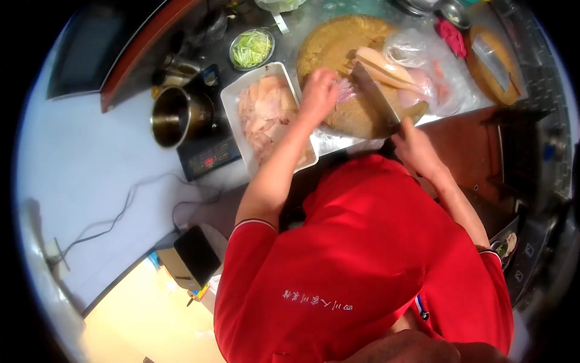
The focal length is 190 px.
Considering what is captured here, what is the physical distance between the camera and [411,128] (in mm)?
329

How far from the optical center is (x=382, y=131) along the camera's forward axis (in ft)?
1.481

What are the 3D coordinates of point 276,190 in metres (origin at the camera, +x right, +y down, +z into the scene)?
(-0.056, 0.009, 0.388)

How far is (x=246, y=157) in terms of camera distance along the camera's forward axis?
55.9cm

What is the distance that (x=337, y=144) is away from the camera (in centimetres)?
58.0

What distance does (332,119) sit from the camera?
46.6 centimetres

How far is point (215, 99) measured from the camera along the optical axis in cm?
54.1

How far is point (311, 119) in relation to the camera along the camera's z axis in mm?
394

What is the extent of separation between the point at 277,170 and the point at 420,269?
0.319 metres

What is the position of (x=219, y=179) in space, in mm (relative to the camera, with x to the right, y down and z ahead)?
(-333, -27, 690)

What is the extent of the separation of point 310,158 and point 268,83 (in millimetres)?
277

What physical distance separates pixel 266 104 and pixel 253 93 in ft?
0.218

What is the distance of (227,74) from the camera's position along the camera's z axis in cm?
55.0

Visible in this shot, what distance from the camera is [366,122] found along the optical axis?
45.5 cm

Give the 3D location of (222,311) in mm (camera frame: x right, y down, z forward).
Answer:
(-107, 167, 190)
